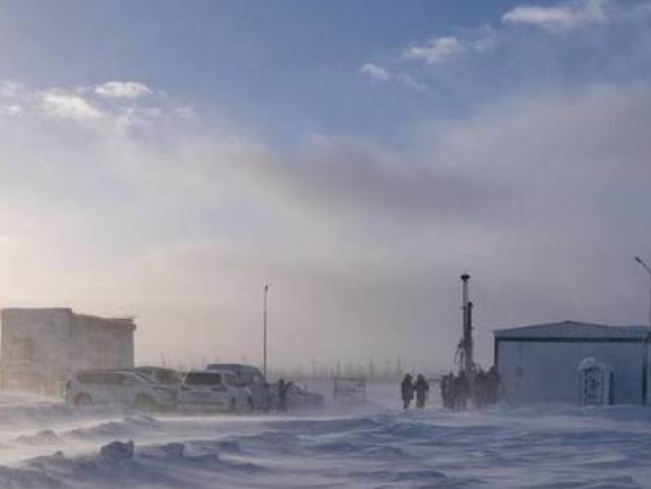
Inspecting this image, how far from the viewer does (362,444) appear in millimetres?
23536

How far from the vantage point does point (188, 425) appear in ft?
97.0

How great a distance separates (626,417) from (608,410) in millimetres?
1357

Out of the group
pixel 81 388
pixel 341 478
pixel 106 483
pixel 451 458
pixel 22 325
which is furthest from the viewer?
pixel 22 325

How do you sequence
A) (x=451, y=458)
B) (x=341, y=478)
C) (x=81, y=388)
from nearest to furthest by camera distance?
(x=341, y=478)
(x=451, y=458)
(x=81, y=388)

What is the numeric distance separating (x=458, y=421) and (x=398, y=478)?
58.3 feet

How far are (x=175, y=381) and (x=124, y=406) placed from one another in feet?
14.2

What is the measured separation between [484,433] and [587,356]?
17.3 meters

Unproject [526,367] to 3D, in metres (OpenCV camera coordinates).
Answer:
(7.45, 4.55, 45.32)

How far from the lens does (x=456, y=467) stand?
19.1 metres

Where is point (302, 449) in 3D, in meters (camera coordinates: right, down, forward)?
(-0.44, 3.73, 22.20)

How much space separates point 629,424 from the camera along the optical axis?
3459 cm

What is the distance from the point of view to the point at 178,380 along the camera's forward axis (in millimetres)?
41987

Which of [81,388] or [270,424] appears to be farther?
[81,388]

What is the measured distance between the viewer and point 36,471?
45.8 feet

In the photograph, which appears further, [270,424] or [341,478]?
[270,424]

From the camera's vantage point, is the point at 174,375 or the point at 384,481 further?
the point at 174,375

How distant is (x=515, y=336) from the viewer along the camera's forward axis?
150 ft

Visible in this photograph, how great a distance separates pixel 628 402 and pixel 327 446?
23.9 m

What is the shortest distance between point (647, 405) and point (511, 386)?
15.9 feet

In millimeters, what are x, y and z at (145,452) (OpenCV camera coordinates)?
(-2522, 2909, 16936)

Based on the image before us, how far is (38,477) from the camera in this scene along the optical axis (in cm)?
1372

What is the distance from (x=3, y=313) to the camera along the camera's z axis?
54.3 metres
